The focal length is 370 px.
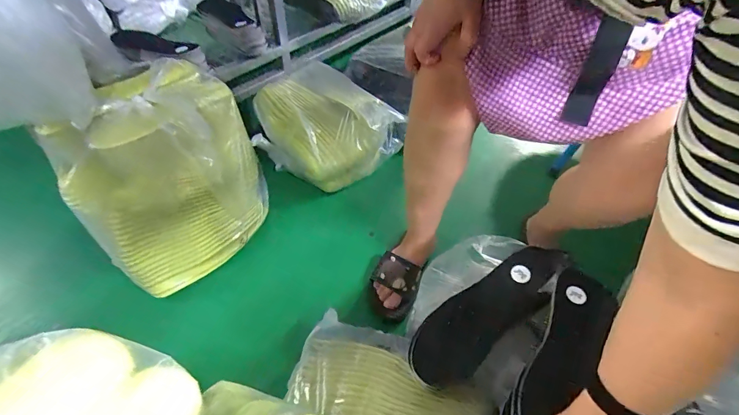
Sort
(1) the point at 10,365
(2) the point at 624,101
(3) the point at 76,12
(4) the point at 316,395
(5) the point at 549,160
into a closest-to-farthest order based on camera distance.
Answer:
(1) the point at 10,365 < (2) the point at 624,101 < (4) the point at 316,395 < (3) the point at 76,12 < (5) the point at 549,160

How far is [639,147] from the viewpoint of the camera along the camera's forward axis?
0.45m

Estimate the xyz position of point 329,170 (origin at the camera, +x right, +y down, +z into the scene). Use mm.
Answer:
(-89, -82, 827)

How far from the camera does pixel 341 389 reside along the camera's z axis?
20.07 inches

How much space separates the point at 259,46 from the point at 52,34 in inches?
16.79

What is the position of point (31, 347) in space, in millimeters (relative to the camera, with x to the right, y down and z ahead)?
(-276, 115, 303)

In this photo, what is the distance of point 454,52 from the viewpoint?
45.6cm

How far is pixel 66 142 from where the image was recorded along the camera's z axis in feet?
1.94

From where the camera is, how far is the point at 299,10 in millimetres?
917

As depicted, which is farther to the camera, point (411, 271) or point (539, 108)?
point (411, 271)

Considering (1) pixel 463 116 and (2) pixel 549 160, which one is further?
(2) pixel 549 160

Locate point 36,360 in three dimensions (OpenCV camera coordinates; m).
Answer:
(-0.271, 0.124, 0.301)

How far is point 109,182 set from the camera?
611mm

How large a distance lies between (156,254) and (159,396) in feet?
1.32

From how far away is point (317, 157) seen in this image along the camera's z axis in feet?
2.65

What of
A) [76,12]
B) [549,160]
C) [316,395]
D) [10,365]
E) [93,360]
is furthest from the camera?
[549,160]

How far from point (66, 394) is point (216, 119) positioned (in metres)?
0.51

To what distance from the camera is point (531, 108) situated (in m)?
0.46

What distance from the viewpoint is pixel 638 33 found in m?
0.38

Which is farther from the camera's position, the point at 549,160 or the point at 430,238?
the point at 549,160

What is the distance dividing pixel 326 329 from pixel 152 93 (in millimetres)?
505

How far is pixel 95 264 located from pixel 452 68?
996 mm

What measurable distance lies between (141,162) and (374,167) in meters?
0.50
